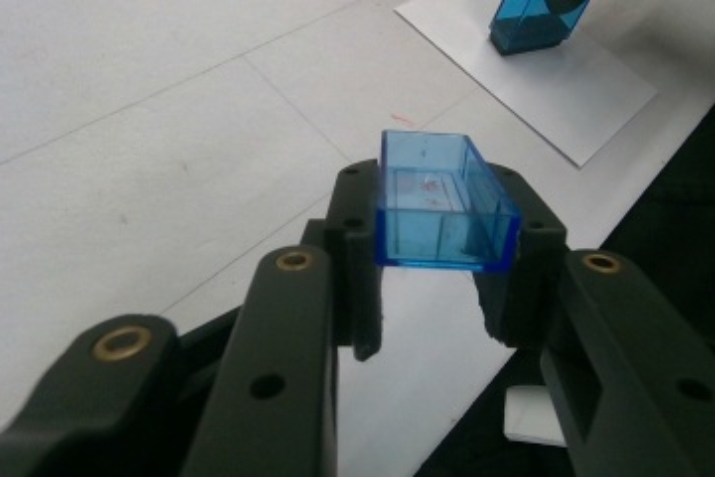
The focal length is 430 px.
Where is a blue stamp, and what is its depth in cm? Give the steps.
Pixel: (529, 24)
Edges: (491, 27), (572, 27)
Span in pixels = 572 - 491 = 81 px
Actual span ≈ 5.1 cm
Depth = focal length * actual span / span in pixels = 430 * 5.1 / 81 = 27.1 cm
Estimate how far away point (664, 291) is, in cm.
22.7
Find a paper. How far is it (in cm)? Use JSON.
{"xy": [571, 90], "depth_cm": 26.8}
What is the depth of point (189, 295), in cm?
16.7
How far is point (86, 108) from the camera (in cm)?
19.3
